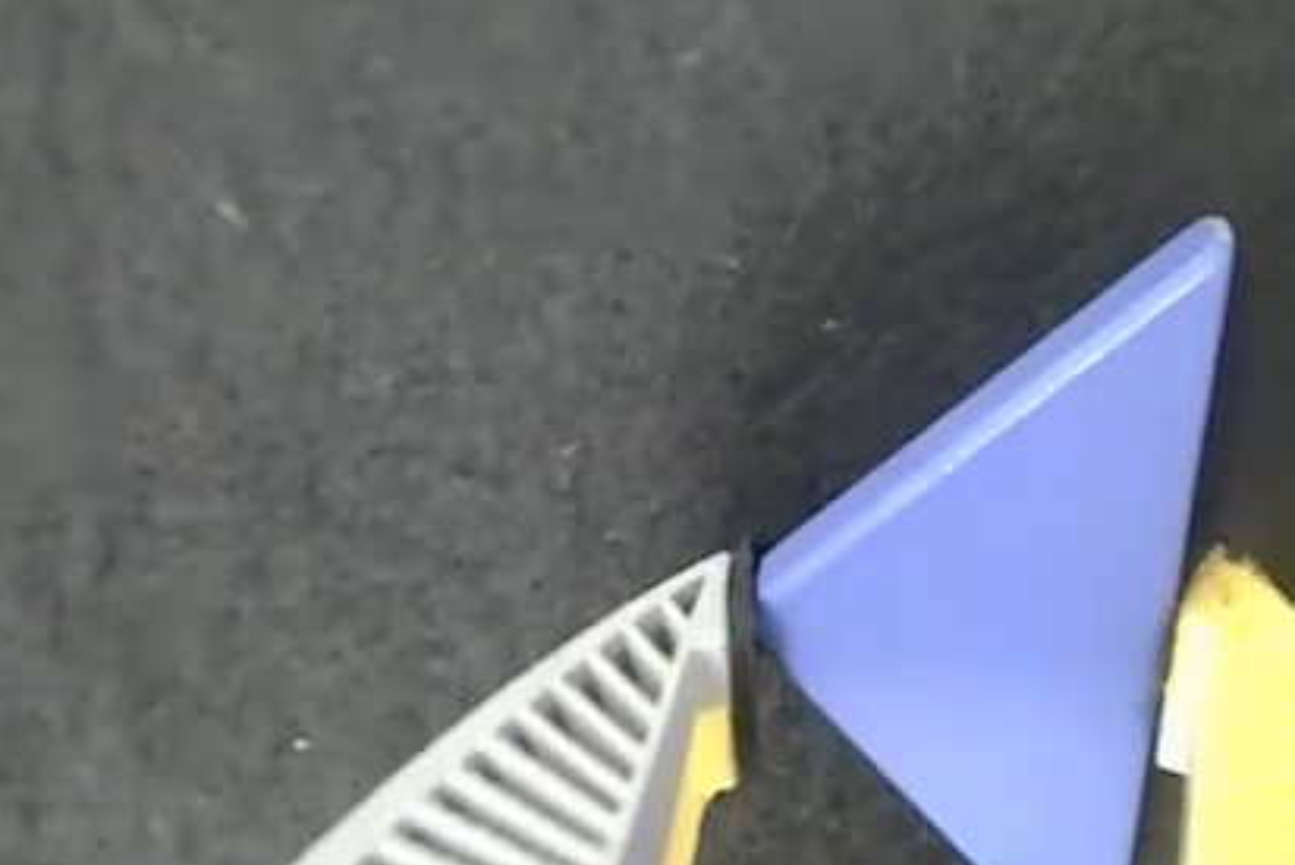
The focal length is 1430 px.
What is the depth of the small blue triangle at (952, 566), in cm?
11.8
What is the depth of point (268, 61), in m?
0.113
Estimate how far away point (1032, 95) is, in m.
0.113
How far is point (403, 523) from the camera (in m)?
0.126
